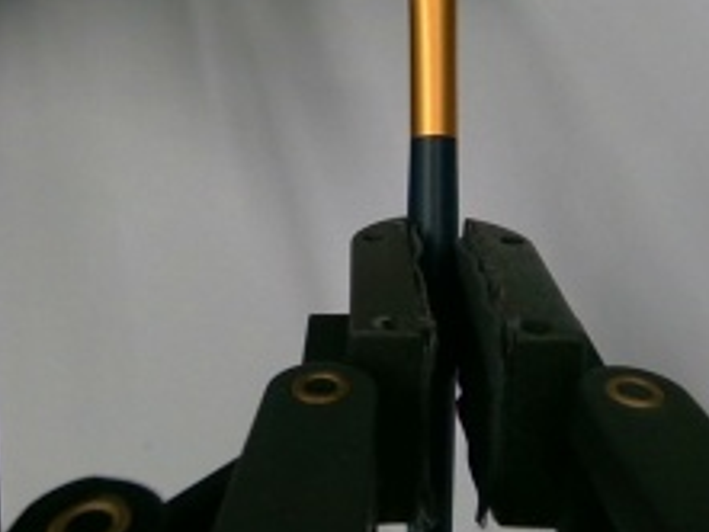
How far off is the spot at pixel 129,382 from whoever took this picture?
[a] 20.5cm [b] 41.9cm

[a] 20.5cm

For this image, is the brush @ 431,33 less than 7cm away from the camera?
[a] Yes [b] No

[b] No

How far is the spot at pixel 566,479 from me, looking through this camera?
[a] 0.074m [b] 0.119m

[a] 0.074m

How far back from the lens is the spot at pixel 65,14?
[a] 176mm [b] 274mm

[b] 274mm

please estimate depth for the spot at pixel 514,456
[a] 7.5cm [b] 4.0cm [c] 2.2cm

[a] 7.5cm

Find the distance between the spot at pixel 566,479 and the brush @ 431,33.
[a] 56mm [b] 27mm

[a] 56mm

